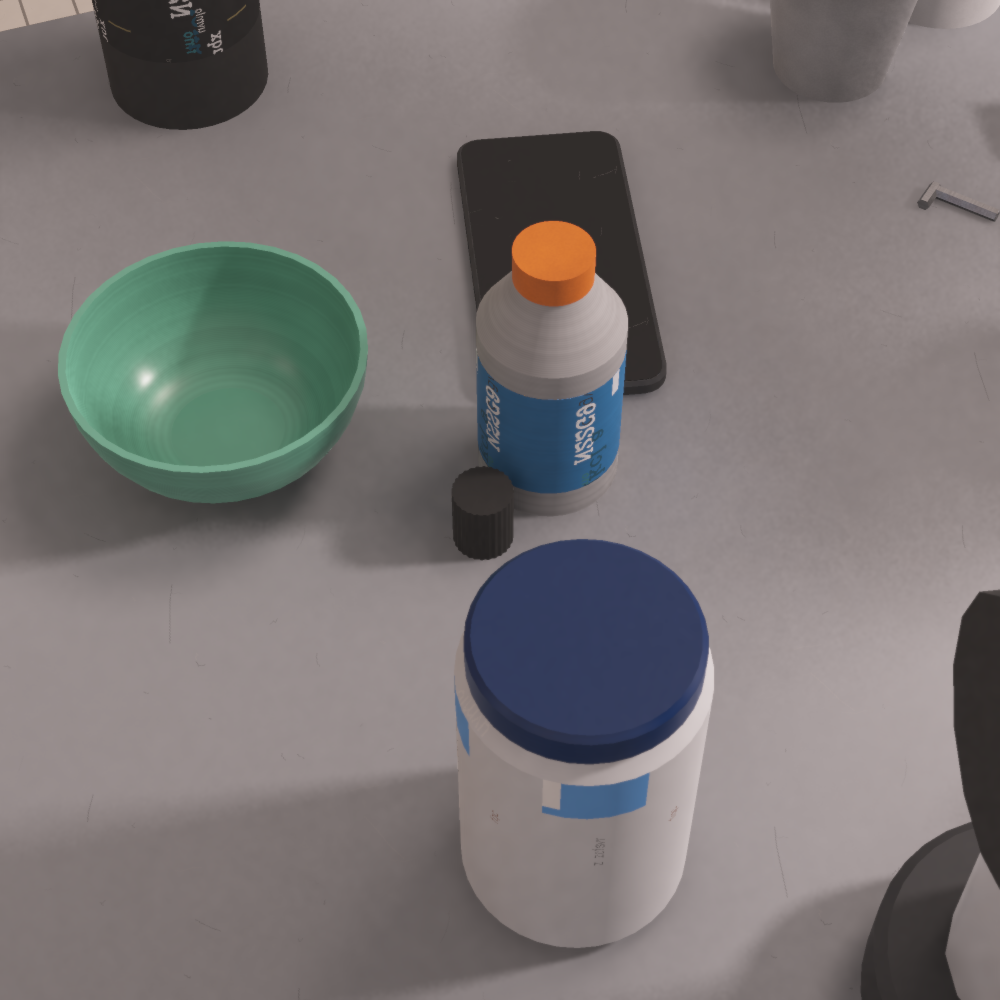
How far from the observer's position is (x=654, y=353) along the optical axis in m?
0.80

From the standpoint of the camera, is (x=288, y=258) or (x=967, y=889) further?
(x=288, y=258)

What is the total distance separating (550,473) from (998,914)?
0.26 meters

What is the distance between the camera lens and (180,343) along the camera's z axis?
0.79 meters

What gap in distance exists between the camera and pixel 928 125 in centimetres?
89.6

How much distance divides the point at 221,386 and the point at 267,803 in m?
0.20

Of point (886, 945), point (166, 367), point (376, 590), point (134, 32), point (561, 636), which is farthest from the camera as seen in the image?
point (134, 32)

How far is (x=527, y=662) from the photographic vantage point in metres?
0.55

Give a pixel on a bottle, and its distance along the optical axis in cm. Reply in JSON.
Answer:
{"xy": [551, 372], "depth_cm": 68.9}

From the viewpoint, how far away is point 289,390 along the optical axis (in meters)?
0.79

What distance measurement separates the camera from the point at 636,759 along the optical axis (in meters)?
0.55

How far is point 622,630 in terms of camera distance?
0.56m

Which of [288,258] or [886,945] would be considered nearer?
[886,945]

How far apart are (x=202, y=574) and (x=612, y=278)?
22.3 cm

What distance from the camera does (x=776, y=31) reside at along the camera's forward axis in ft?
2.93

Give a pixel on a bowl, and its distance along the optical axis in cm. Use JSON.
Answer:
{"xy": [215, 369], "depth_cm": 79.6}

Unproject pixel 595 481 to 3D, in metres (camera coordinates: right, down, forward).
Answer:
(0.038, -0.007, 0.749)

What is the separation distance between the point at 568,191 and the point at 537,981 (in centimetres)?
37.2

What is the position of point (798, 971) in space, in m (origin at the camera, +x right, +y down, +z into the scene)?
(0.101, 0.159, 0.640)
